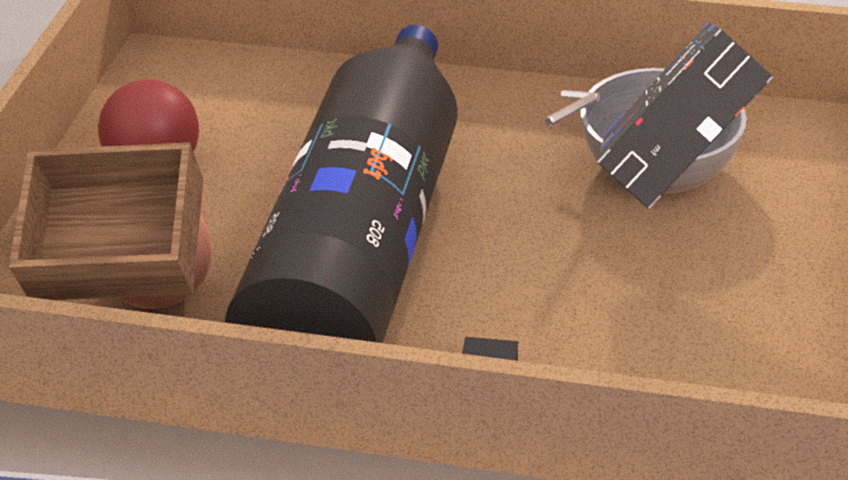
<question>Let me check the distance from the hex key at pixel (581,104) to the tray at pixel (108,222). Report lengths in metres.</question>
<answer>Approximately 0.313 m</answer>
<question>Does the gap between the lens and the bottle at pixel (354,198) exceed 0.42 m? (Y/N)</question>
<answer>Y</answer>
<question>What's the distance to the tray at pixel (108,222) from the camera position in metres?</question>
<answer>Approximately 0.927 m</answer>
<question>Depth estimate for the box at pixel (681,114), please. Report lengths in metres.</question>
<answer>Approximately 0.823 m</answer>
